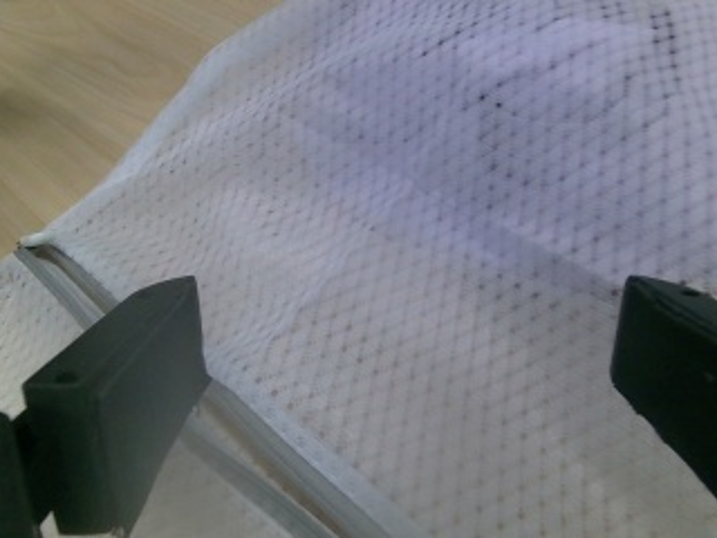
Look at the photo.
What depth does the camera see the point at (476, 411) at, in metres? ~0.153 metres
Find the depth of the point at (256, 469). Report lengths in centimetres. ~15.6 centimetres
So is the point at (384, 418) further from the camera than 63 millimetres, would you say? yes
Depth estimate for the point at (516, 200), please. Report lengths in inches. ~7.0 inches
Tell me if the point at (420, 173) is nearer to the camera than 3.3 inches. no
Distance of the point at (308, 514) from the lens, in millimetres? ~147 millimetres
